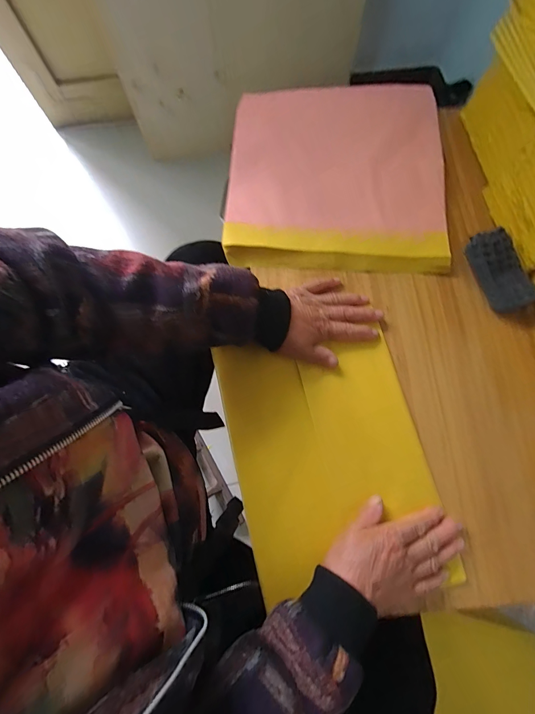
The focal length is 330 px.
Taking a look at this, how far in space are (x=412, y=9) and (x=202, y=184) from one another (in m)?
0.792

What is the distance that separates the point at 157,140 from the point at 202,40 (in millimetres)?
320

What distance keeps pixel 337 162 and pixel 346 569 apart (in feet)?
1.639

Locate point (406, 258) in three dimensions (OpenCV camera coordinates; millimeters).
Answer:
(183, -129, 425)

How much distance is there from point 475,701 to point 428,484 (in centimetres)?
69.3

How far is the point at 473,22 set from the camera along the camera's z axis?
97.1 cm

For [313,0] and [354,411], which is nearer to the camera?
[354,411]

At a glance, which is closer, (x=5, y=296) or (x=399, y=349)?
(x=5, y=296)

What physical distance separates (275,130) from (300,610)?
57.7cm

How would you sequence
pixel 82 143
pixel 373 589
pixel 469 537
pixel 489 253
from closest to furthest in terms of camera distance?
1. pixel 373 589
2. pixel 469 537
3. pixel 489 253
4. pixel 82 143

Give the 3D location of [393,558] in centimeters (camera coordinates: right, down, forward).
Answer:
(12.1, 19.3, 30.0)

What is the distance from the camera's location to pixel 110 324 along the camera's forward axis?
0.981ft

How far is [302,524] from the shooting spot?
346 mm

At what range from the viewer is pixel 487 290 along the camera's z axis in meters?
0.413

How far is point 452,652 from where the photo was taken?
725 mm

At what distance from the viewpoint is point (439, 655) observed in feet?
2.427

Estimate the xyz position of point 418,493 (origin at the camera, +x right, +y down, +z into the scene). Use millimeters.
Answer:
(166, 151, 346)

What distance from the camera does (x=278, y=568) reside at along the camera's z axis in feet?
1.070

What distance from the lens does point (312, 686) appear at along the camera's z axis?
0.775 feet

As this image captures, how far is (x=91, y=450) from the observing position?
0.233 m

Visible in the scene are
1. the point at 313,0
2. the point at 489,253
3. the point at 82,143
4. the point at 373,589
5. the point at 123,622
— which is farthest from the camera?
the point at 82,143

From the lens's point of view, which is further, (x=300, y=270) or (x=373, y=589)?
(x=300, y=270)

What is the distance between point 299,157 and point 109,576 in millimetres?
516
